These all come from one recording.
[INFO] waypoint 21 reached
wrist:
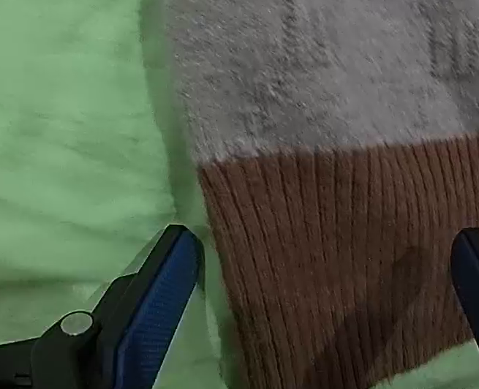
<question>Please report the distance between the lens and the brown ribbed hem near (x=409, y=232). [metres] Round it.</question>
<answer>0.12m</answer>
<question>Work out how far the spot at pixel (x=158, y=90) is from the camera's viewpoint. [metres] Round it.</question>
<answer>0.12m</answer>
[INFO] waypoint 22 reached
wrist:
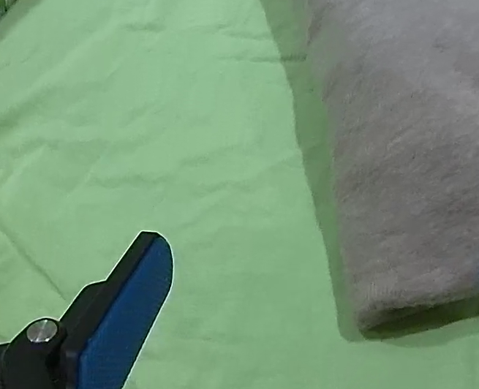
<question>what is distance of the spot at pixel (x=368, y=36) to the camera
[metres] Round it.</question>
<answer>0.21m</answer>
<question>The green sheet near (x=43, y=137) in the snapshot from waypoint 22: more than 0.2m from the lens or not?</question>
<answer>yes</answer>
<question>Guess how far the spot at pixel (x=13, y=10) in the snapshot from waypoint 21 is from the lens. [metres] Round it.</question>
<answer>0.11m</answer>
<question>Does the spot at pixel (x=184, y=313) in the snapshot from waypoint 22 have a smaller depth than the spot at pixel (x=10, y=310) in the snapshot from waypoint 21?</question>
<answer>no</answer>
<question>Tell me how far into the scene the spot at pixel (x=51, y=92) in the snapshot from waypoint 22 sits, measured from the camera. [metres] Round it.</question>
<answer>0.32m</answer>
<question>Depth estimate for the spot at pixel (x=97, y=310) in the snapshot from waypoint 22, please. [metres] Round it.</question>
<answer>0.09m</answer>
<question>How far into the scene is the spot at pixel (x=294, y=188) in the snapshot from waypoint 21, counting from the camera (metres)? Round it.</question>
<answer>0.12m</answer>
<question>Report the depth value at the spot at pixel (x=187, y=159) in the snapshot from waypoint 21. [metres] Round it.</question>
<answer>0.12m</answer>
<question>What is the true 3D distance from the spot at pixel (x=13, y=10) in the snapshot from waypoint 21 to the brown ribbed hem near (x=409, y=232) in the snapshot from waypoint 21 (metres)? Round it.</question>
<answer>0.13m</answer>
